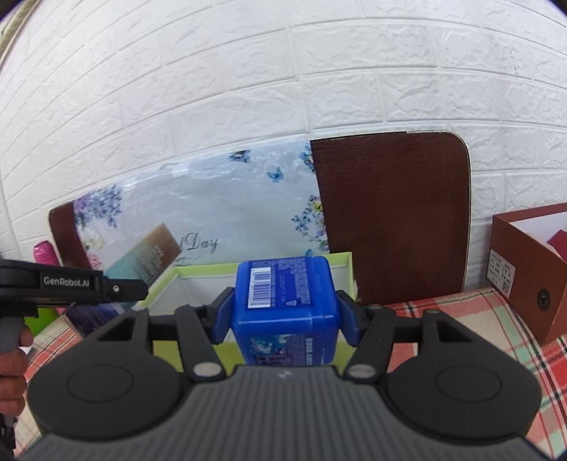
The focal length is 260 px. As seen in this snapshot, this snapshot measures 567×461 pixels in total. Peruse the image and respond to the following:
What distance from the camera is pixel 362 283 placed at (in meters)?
0.36

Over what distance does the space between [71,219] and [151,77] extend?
0.35m

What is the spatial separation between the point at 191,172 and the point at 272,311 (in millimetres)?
293

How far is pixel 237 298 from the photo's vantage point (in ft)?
0.40

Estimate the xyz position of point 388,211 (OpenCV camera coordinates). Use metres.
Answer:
(0.136, -0.023, 0.323)

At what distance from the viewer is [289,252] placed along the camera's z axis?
1.195 feet

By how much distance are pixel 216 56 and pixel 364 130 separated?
23.4cm

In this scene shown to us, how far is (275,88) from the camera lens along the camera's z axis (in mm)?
317

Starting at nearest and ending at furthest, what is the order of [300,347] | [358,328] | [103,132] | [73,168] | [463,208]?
1. [358,328]
2. [300,347]
3. [463,208]
4. [103,132]
5. [73,168]

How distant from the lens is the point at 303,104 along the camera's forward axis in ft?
1.05

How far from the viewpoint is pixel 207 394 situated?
4.7 centimetres

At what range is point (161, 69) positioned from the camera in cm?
32.5

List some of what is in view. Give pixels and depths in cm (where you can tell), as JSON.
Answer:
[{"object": "green box", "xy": [346, 260], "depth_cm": 34.1}, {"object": "pink bottle", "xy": [44, 251]}, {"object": "open brown box", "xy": [531, 269]}, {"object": "dark wooden headboard", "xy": [392, 212], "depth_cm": 32.2}, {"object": "blue plastic tub", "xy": [283, 294], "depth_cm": 12.0}]

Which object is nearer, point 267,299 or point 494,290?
point 267,299

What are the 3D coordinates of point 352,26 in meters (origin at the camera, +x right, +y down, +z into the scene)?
(0.092, -0.272, 0.268)

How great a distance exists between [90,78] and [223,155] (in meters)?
0.35

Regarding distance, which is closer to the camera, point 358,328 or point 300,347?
point 358,328

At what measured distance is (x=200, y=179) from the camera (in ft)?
1.15
